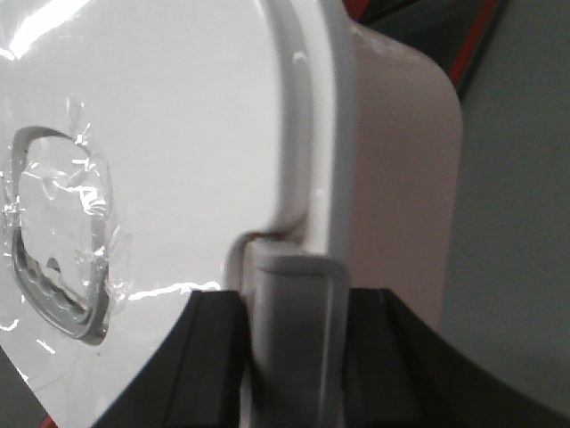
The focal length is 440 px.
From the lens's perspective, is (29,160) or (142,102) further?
(29,160)

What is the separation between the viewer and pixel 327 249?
95mm

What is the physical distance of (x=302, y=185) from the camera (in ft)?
0.333

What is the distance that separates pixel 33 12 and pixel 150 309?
119 mm

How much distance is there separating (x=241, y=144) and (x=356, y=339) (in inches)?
2.12

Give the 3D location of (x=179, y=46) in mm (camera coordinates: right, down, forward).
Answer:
(-26, -37, 106)

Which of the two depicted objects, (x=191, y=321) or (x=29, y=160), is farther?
(x=29, y=160)

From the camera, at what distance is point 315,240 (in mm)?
97

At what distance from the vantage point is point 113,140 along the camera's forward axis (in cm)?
13.6

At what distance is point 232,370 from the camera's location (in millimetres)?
77

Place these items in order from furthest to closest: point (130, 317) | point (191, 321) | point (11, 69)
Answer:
1. point (11, 69)
2. point (130, 317)
3. point (191, 321)

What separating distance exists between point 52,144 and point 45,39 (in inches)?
1.55

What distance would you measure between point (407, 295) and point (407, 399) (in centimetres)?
7.9

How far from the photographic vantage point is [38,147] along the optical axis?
7.23 inches

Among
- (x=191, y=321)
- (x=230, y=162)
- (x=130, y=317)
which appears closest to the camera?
(x=191, y=321)

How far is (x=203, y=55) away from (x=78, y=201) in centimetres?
8.6

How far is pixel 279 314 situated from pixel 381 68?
2.97 inches

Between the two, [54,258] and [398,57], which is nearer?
[398,57]

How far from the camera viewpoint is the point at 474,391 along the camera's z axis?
0.221 feet

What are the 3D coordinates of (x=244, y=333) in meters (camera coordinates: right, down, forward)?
(-0.009, 0.028, 0.091)

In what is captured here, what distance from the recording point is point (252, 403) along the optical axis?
0.094 meters

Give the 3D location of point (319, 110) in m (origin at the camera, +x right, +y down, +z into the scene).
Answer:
(0.007, -0.020, 0.100)

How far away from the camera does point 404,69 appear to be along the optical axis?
0.132 meters
